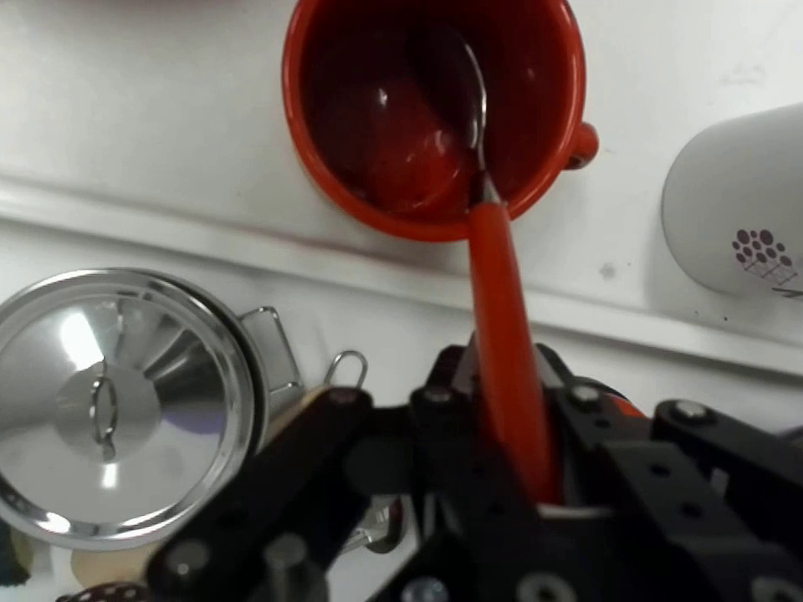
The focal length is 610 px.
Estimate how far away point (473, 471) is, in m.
0.10
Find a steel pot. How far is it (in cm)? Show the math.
Pixel: (114, 402)
Endpoints: (0, 516), (206, 292)
Apparent span = √((206 - 0)² + (516 - 292)²) = 304 px
Actual span ≈ 10.4 cm
Depth = focal length × actual span / apparent span = 610 × 10.4 / 304 = 20.9 cm
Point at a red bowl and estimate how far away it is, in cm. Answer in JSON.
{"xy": [386, 160], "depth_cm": 24.3}
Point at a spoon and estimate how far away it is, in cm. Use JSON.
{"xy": [441, 57], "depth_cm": 22.4}
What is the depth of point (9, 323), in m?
0.21
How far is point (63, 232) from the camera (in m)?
0.23
